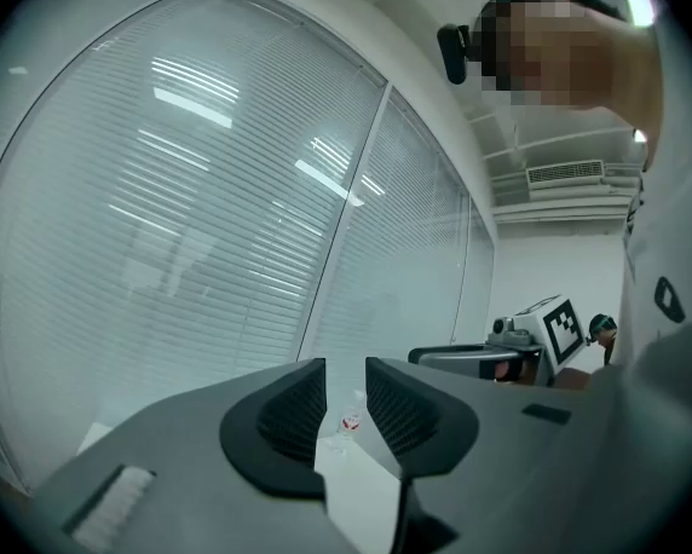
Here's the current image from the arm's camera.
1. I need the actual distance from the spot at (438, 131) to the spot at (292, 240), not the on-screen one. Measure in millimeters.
About 1308 mm, straight-line.
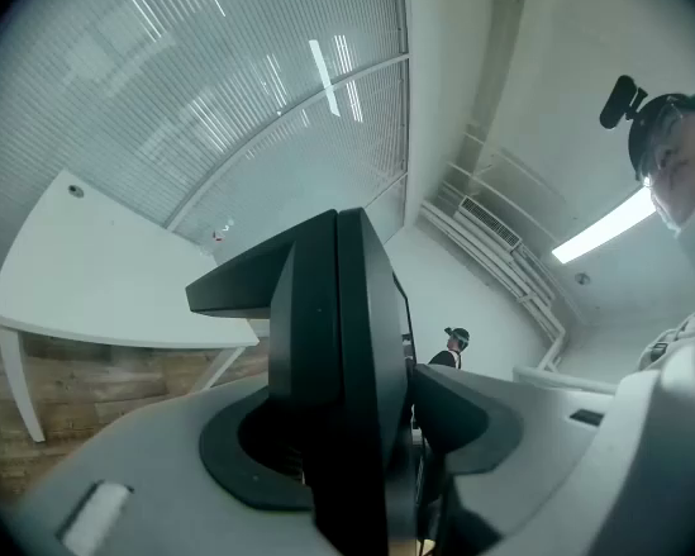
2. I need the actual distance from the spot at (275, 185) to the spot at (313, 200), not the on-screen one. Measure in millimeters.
About 335 mm, straight-line.
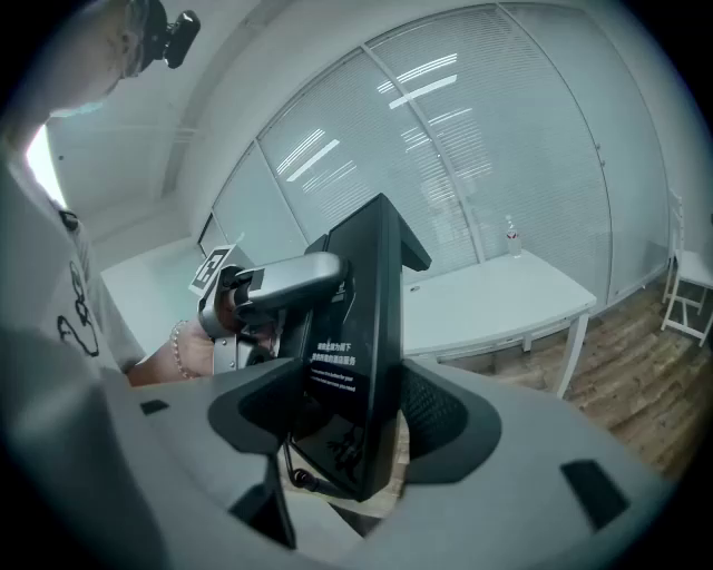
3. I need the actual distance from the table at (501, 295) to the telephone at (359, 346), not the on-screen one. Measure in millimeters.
About 773 mm, straight-line.
